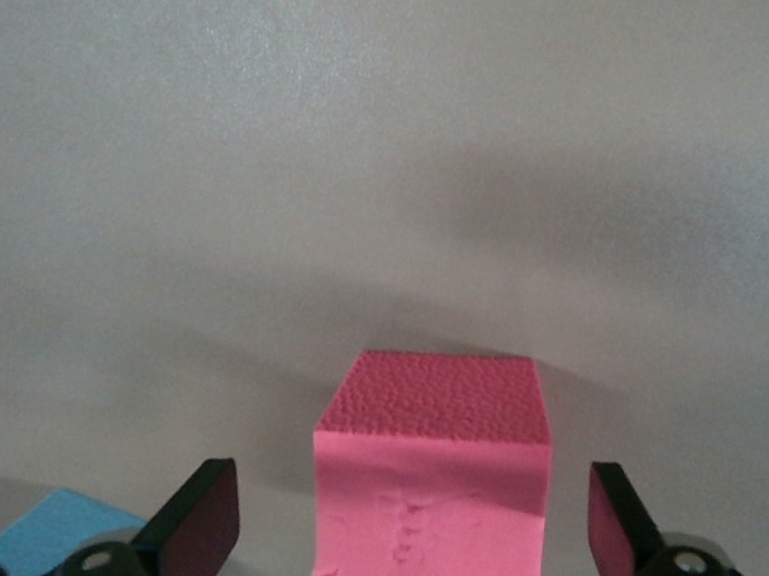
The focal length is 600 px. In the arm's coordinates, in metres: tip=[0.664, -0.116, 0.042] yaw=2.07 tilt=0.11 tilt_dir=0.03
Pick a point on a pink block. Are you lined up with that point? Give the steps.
Pink block: at (433, 444)
Going straight down, the gripper lands at: (412, 495)
Offset right in the picture ≈ 0.007 m
Offset up in the picture ≈ 0.021 m
Picture right, in the arm's axes = (cos(yaw), sin(yaw)) = (cos(2.07), sin(2.07)) = (-0.479, 0.878)
Picture up, in the arm's axes = (-sin(yaw), cos(yaw)) = (-0.878, -0.479)
Move = offset right × picture right + offset up × picture up = 0.007 × (-0.479, 0.878) + 0.021 × (-0.878, -0.479) = (-0.022, -0.004) m
Goal = tip + move = (0.664, -0.116) + (-0.022, -0.004) = (0.642, -0.120) m
Length of the move = √((-0.022)² + (-0.004)²) = 0.022 m
Lined up (within 0.02 m)? 0.022 ≥ 0.02, so no
